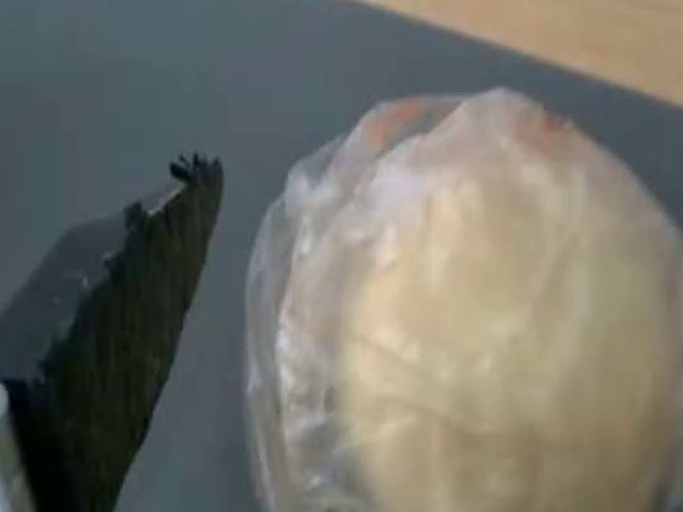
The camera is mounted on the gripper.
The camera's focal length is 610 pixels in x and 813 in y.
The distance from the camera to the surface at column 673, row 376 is 4.2 inches.
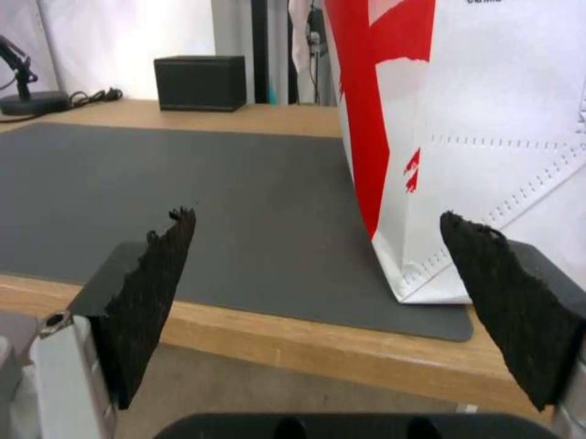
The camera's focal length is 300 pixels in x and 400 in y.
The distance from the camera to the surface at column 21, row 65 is 29.8 inches.
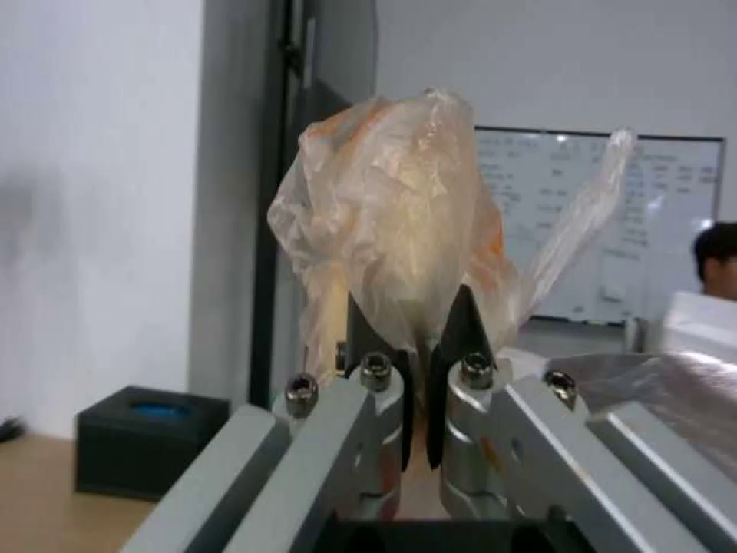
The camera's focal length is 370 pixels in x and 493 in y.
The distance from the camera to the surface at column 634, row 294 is 102.8 inches.
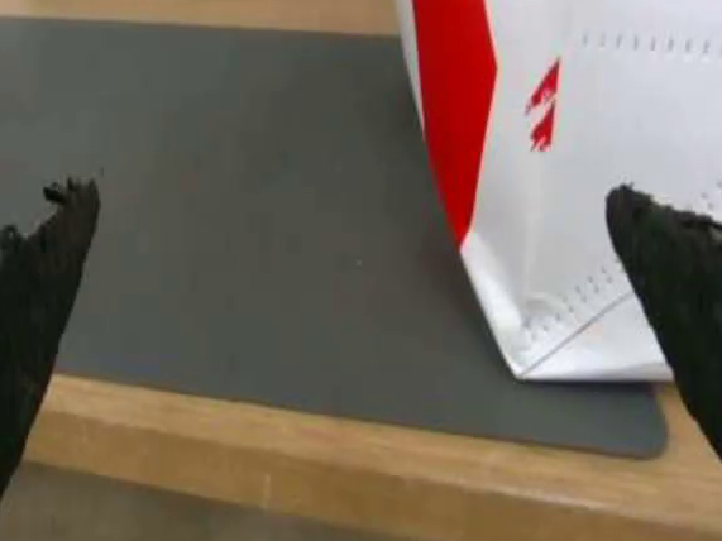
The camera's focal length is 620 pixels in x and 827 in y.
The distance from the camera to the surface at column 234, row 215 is 12.7 inches.
